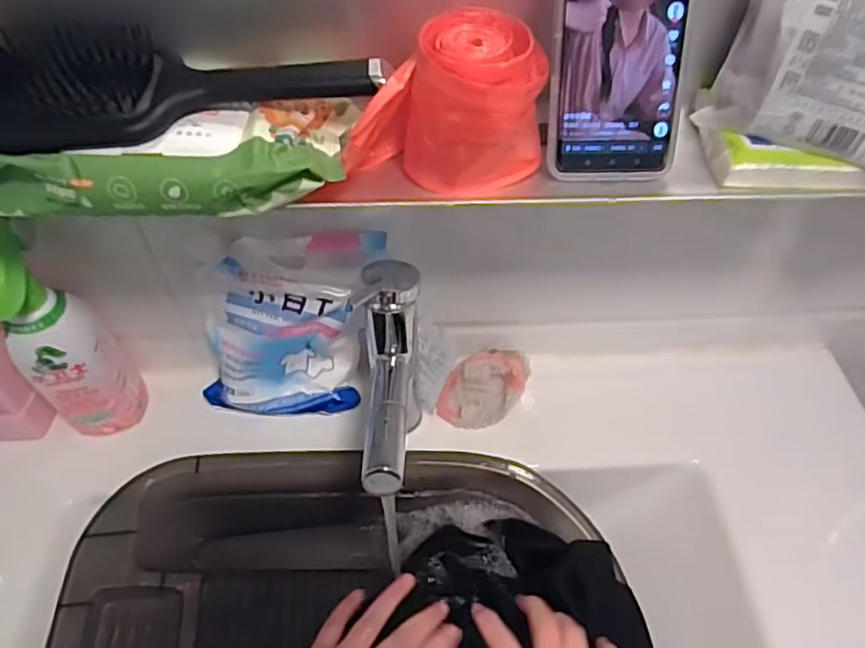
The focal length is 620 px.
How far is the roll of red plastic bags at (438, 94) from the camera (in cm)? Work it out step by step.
Endpoints: (343, 156), (541, 156)
Actual span ~ 11.8 cm
Span in pixels = 541 - 343 = 198 px
Depth = focal length * actual span / span in pixels = 620 * 11.8 / 198 = 36.9 cm
